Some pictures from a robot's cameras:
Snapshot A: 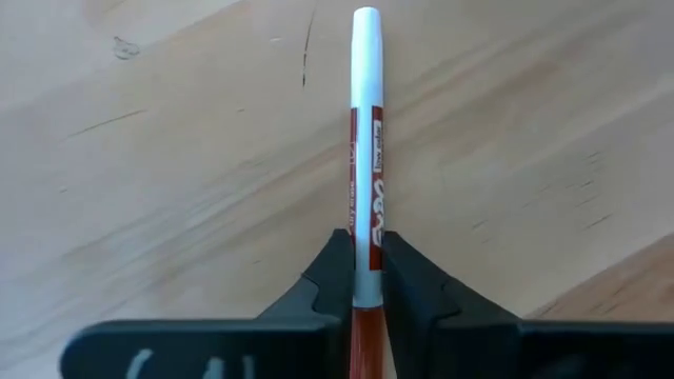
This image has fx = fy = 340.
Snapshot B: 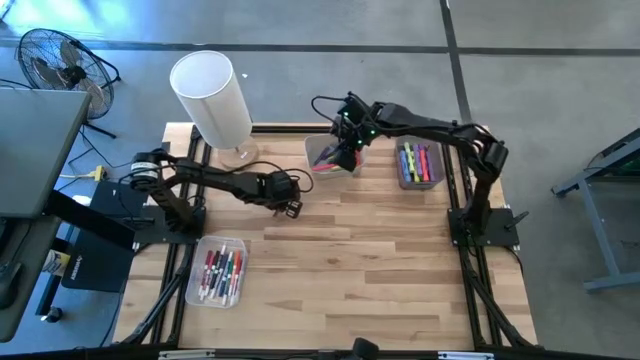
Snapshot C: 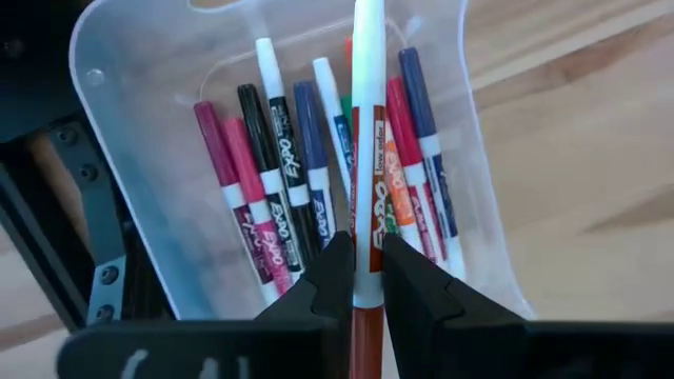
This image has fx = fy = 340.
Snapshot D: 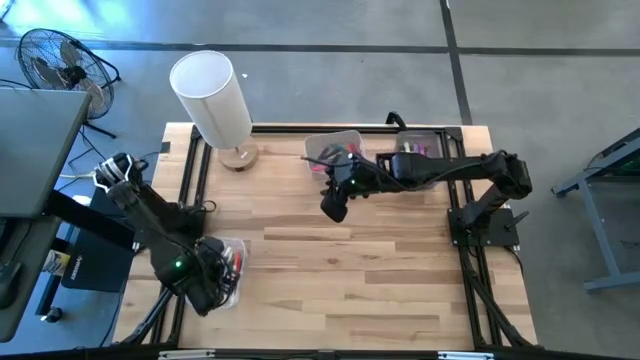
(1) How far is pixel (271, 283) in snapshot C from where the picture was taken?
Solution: 205mm
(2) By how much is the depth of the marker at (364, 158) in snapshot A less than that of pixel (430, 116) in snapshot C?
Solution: 100mm
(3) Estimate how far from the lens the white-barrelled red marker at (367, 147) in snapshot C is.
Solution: 88mm
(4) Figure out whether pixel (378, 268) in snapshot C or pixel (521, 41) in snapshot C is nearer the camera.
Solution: Pixel (378, 268) in snapshot C
